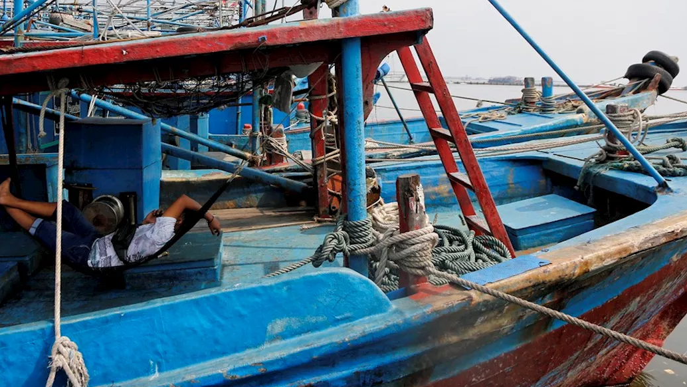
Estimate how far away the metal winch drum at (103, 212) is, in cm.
432.0
